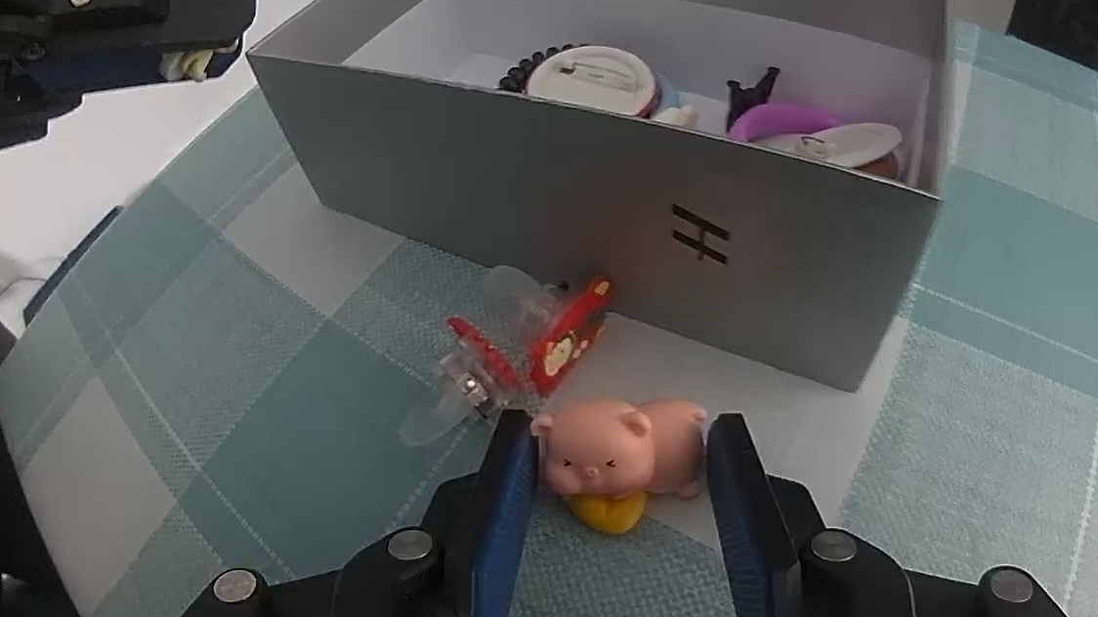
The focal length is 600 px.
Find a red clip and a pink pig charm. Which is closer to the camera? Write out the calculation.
Red clip: at (567, 343), depth ~ 13.8 cm
Pink pig charm: at (620, 460), depth ~ 10.9 cm
Comparison: 10.9 < 13.8
Closer to the camera: pink pig charm
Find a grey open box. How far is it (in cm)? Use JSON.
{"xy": [571, 221], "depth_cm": 13.2}
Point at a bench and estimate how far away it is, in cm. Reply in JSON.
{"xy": [1050, 279], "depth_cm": 14.7}
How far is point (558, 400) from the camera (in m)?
0.140
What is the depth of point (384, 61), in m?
0.196
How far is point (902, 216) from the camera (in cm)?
9.1
